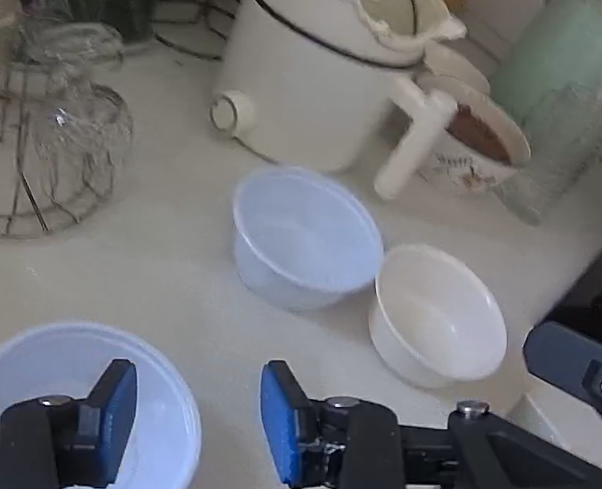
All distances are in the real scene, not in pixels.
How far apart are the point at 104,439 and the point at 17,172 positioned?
369mm

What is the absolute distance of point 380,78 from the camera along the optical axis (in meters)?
0.475

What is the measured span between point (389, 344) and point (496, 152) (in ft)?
1.083

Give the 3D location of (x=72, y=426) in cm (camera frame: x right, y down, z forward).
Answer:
(-4.0, 3.3, 9.6)

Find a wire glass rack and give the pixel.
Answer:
(16, 153)

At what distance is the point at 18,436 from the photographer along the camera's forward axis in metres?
0.081

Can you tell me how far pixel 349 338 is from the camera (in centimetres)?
44.0

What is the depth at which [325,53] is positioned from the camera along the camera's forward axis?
0.452 metres

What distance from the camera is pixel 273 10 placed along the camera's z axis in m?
0.455

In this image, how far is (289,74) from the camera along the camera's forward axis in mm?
473

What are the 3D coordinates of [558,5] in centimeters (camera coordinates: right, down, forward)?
(34.9, -30.5, 67.8)

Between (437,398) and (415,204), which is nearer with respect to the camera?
(437,398)

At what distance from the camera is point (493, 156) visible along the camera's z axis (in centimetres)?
63.0

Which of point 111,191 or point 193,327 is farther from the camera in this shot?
point 111,191

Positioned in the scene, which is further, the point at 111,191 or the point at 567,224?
the point at 567,224

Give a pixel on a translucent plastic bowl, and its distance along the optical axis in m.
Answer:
[60,365], 0.304 m

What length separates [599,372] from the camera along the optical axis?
167 mm

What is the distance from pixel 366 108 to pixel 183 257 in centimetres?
20.4

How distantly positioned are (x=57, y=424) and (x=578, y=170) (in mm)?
654
